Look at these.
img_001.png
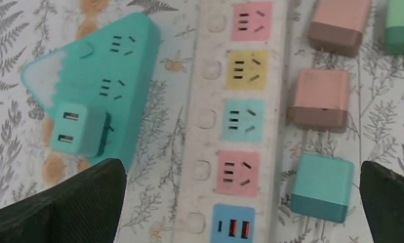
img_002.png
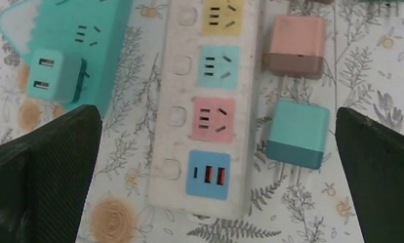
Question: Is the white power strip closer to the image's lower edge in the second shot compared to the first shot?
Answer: no

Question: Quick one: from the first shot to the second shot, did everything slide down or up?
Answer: up

